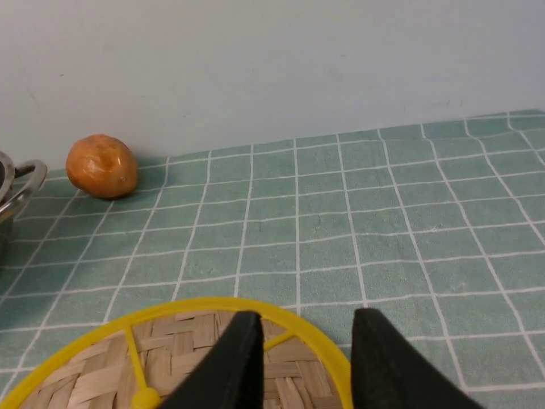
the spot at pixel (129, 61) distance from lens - 500mm
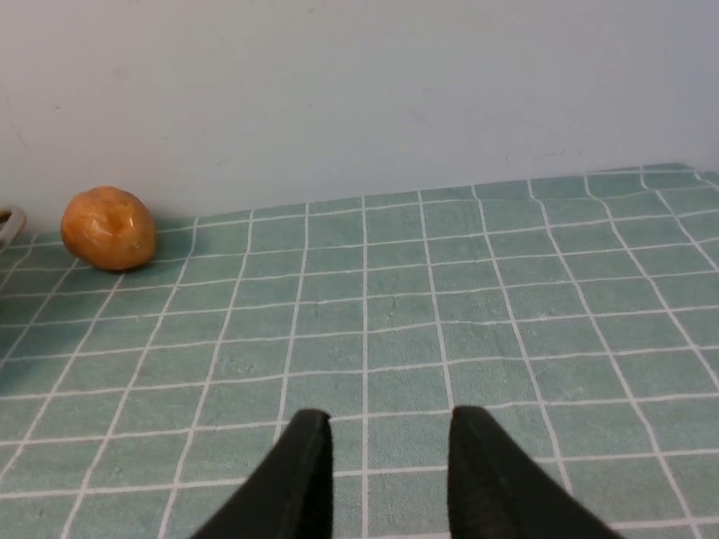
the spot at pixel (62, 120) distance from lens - 510mm
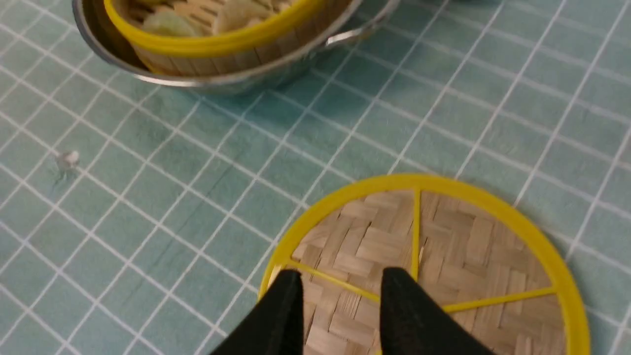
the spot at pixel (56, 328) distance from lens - 337mm
